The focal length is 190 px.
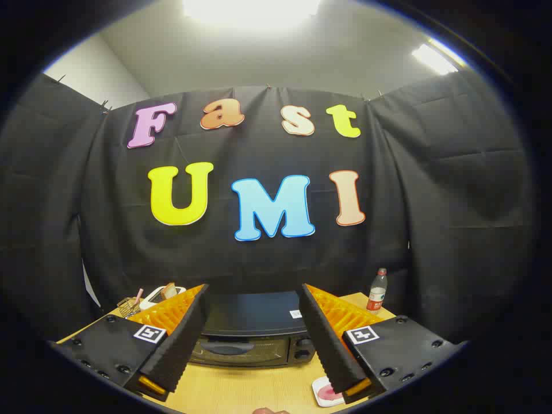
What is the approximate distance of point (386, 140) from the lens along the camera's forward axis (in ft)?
3.00

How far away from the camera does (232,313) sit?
401mm

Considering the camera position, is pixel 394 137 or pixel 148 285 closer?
pixel 148 285

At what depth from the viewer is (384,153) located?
35.86 inches

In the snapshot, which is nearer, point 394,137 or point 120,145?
point 120,145

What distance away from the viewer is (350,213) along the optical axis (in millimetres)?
843

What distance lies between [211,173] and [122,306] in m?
0.81

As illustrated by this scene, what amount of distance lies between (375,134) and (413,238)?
2.366 ft

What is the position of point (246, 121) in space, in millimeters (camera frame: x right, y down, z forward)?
(-134, -485, 810)

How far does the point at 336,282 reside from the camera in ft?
2.64

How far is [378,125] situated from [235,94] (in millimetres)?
885

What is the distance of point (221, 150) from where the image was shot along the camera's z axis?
769 millimetres

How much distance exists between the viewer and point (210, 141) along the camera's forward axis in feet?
2.51

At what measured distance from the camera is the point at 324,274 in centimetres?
79.7

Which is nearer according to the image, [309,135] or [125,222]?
[125,222]

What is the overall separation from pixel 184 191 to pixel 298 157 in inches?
21.25

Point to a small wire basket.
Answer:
[129, 306]

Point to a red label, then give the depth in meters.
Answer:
(377, 291), 0.538 meters

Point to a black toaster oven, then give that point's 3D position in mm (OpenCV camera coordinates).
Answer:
[251, 337], at (-44, 312, 290)

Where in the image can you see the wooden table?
(244, 391)

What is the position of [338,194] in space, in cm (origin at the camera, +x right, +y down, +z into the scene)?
(29.7, -6.8, 84.6)
